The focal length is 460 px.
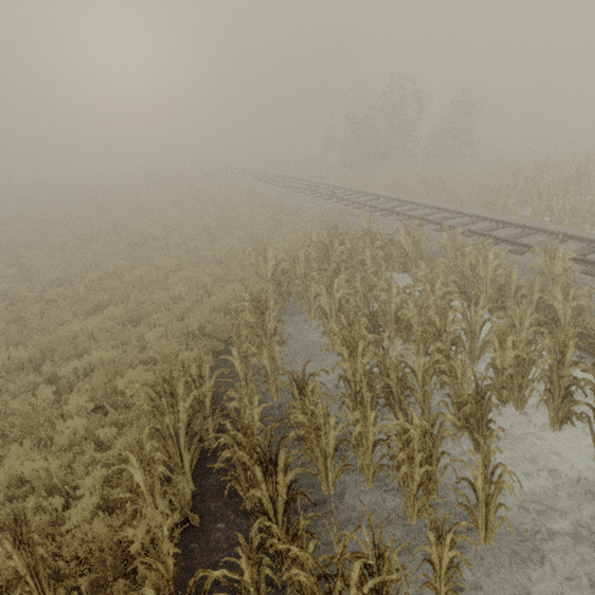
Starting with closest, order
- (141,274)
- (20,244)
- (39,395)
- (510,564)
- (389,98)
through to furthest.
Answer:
(510,564)
(39,395)
(141,274)
(20,244)
(389,98)

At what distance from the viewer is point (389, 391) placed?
7.72 meters

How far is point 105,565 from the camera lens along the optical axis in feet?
20.0

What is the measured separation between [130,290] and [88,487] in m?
8.54

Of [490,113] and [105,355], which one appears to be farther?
[490,113]

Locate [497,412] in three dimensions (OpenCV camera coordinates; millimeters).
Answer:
(3475, 1955, 7819)

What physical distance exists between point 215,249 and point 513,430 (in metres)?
12.8

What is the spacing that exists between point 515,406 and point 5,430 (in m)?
9.19

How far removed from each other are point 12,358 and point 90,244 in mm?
12350

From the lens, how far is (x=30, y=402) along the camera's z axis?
904 cm

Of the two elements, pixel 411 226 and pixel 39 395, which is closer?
pixel 39 395

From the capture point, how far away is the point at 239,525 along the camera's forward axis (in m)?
6.58

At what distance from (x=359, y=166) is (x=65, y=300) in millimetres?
26172

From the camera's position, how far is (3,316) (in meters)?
14.1

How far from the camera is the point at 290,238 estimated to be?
18604 mm

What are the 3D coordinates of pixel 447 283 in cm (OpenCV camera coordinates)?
(342, -36, 1013)

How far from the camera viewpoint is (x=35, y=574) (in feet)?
18.7

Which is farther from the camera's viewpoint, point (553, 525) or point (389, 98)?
point (389, 98)

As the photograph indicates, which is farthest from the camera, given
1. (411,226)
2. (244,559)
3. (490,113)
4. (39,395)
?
(490,113)

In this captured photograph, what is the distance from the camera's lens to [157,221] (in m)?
26.1

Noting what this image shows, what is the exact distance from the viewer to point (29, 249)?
2338 cm

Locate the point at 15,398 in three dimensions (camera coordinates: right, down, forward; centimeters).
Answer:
(-574, 200, 1051)
